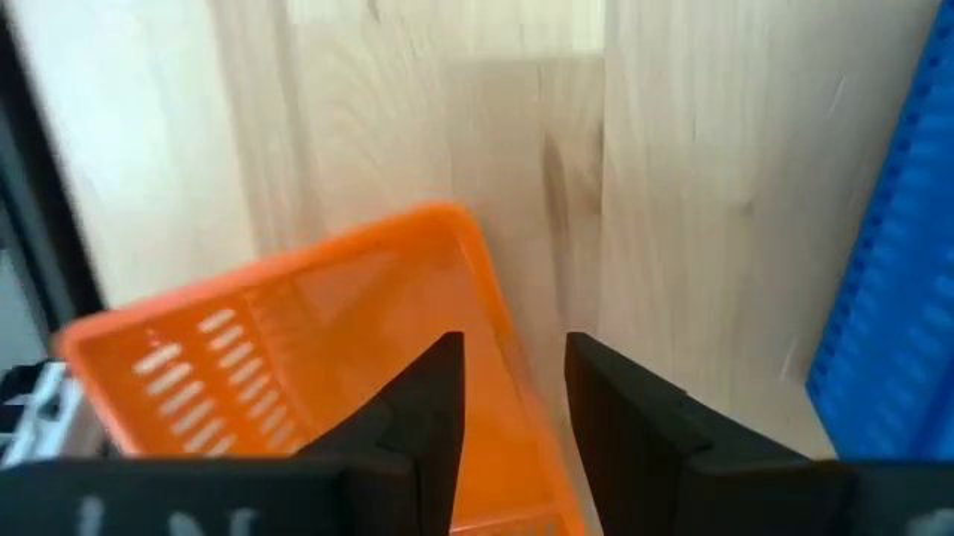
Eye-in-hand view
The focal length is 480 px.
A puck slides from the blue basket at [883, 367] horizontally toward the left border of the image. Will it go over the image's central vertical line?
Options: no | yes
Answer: yes
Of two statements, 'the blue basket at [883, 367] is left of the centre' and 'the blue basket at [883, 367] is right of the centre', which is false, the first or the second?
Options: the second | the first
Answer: the first
